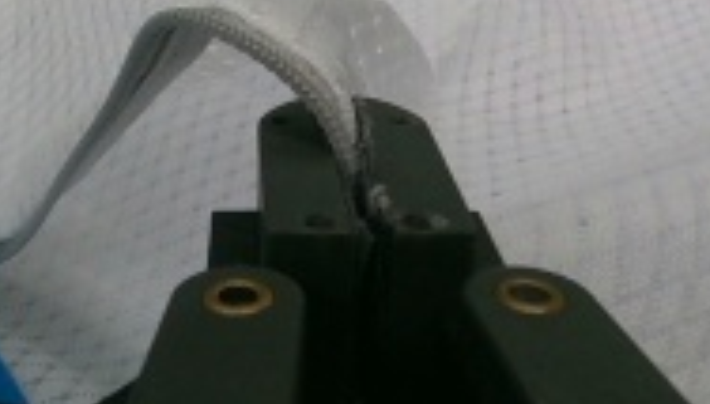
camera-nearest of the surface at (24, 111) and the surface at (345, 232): the surface at (345, 232)
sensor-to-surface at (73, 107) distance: 211 millimeters
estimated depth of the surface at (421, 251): 81 millimeters
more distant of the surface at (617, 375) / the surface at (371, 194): the surface at (371, 194)
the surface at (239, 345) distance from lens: 67 millimeters
